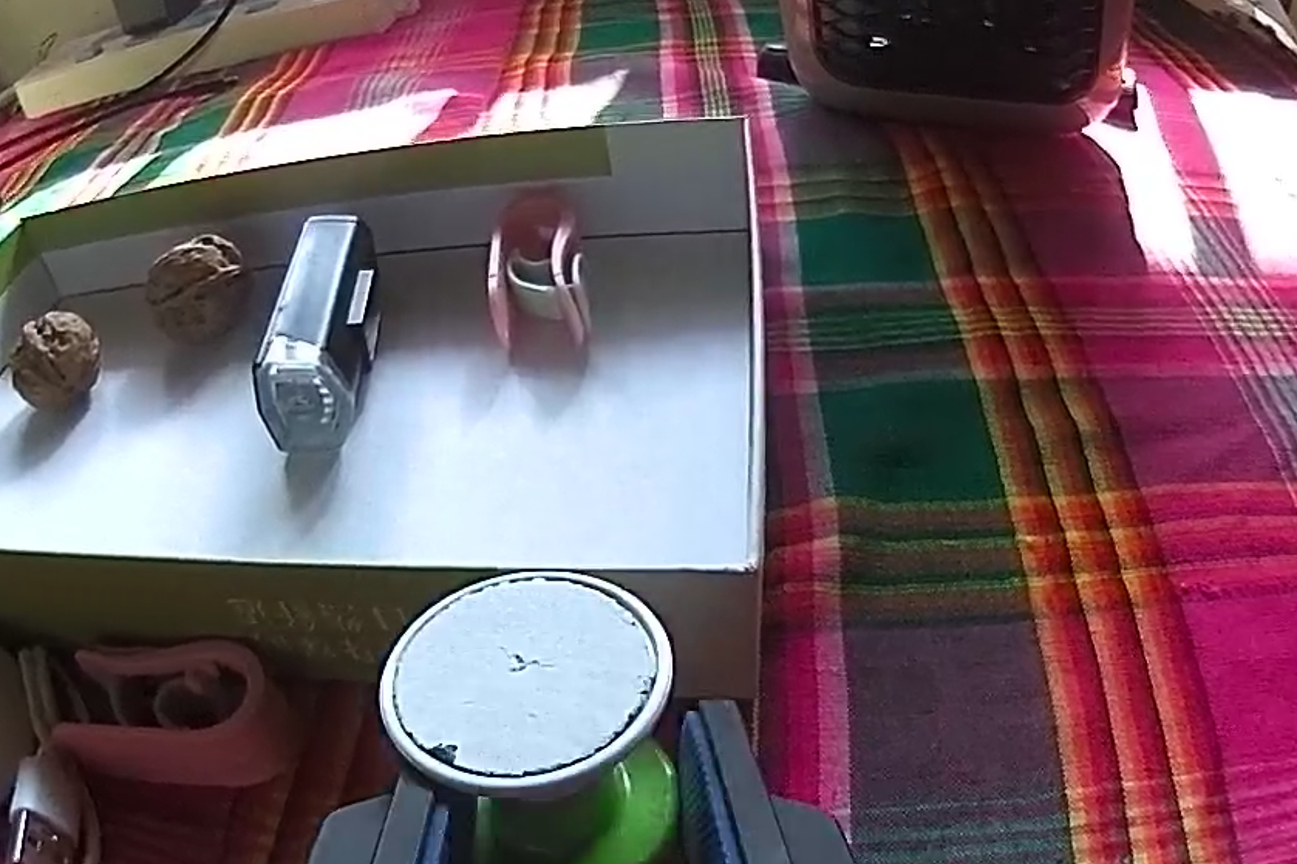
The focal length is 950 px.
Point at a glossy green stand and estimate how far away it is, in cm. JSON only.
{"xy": [578, 850], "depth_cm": 11.2}
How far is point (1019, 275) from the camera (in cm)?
22.6
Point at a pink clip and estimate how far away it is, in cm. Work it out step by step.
Location: (537, 249)
Edge pixels: (487, 279), (581, 268)
Apparent size = √((581 − 487)² + (279 − 268)²) = 95 px
Real size ≈ 2.3 cm
Depth = focal length × real size ÷ apparent size = 950 × 2.3 ÷ 95 = 23.0 cm
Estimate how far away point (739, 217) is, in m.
0.249
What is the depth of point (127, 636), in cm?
17.0
